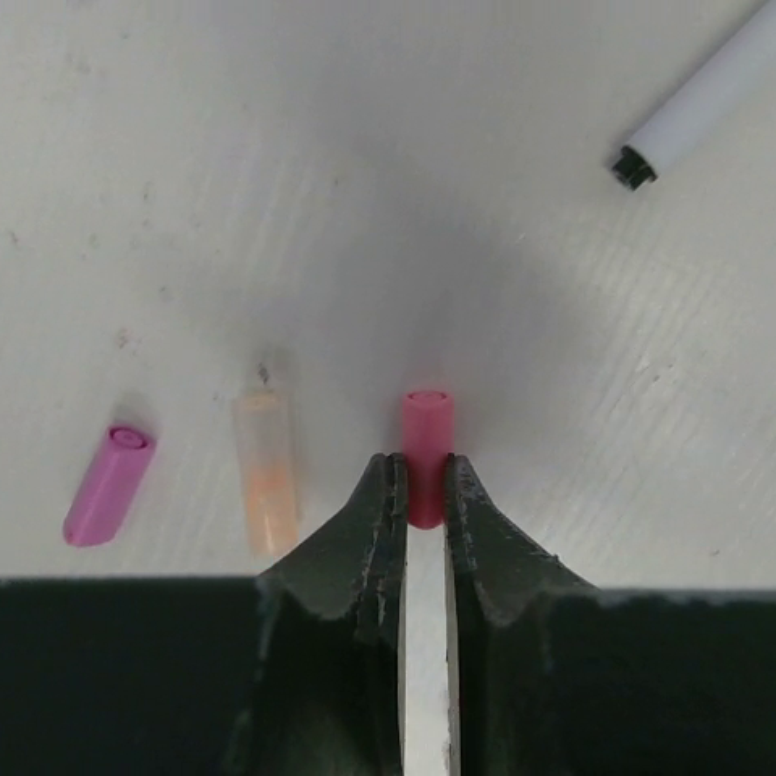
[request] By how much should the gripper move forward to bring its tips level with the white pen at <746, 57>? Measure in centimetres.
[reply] Looks like 5.2 cm.
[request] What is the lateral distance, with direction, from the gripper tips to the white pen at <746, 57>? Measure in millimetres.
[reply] 63 mm right or so.
